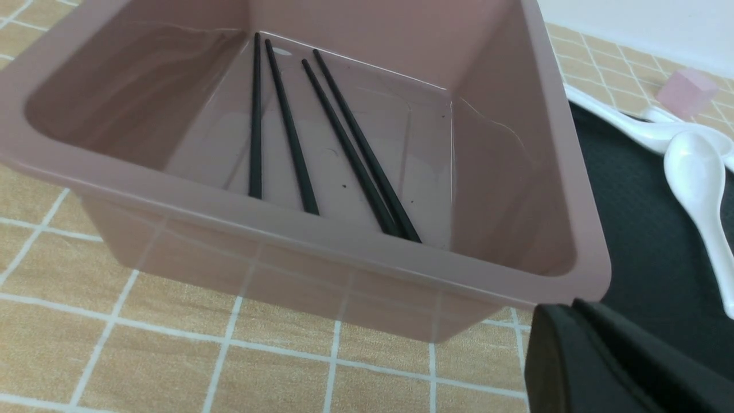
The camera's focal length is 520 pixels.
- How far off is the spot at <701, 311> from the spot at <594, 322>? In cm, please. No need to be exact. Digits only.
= 29
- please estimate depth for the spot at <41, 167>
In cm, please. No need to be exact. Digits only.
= 16
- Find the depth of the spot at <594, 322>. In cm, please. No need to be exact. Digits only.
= 10
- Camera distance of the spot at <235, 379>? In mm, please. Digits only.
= 223
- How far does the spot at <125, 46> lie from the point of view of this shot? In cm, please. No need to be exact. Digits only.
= 24
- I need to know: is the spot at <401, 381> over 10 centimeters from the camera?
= Yes.
